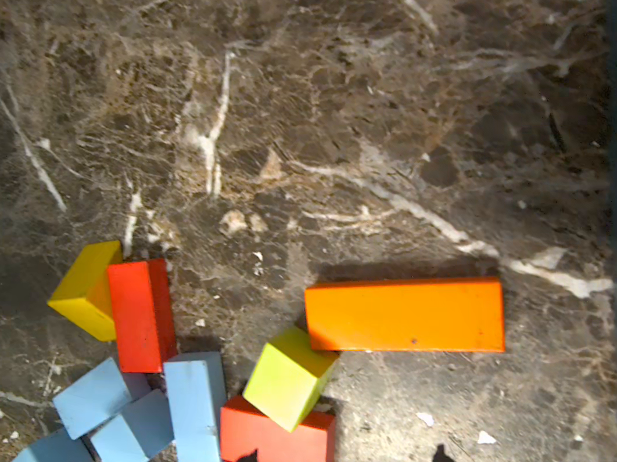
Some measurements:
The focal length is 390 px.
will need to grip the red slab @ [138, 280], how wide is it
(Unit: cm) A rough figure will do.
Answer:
roughly 3 cm
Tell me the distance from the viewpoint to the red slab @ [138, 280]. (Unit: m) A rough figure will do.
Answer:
roughly 0.22 m
